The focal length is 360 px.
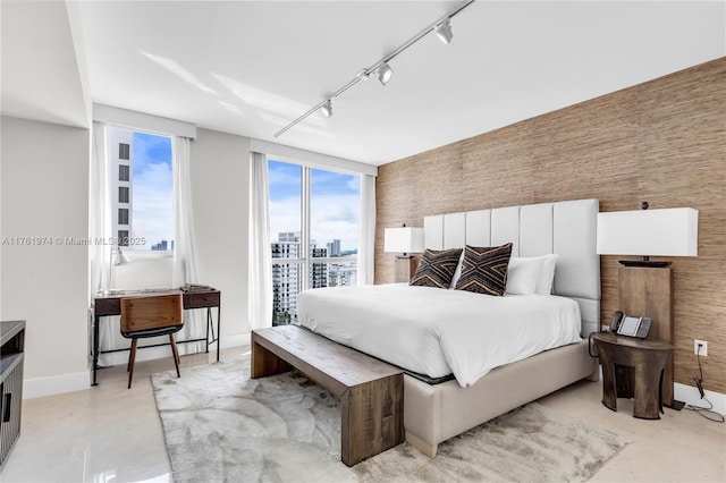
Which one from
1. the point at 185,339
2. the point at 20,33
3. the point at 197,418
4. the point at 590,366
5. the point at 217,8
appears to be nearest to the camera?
the point at 20,33

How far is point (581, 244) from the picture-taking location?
318cm

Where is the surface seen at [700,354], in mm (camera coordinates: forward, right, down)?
(2592, 2448, 819)

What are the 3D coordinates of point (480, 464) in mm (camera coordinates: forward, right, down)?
(1906, 626, 1189)

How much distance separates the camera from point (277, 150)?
4656 millimetres

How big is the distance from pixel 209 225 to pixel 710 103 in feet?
15.1

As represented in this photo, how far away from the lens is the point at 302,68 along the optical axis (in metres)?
2.71

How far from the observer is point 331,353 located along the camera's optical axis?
99.2 inches

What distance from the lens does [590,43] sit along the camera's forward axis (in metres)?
2.36

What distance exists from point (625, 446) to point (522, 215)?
7.01 feet

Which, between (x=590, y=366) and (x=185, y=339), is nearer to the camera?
(x=590, y=366)

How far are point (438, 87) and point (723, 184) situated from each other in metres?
2.14

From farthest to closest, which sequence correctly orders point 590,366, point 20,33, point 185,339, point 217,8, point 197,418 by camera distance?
point 185,339, point 590,366, point 197,418, point 217,8, point 20,33

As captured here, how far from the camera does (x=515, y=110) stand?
3.49 metres

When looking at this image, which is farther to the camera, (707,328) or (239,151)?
(239,151)

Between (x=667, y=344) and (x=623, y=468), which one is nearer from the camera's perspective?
(x=623, y=468)

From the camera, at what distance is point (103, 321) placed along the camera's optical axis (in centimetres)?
348

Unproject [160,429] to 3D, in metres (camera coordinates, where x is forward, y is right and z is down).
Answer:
(2.28, -1.29, 1.20)

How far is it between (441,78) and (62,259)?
3.42 meters

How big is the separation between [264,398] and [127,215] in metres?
2.46

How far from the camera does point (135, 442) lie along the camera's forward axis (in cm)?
212

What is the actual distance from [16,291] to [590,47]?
15.0ft

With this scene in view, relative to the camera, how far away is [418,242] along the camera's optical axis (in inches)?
187
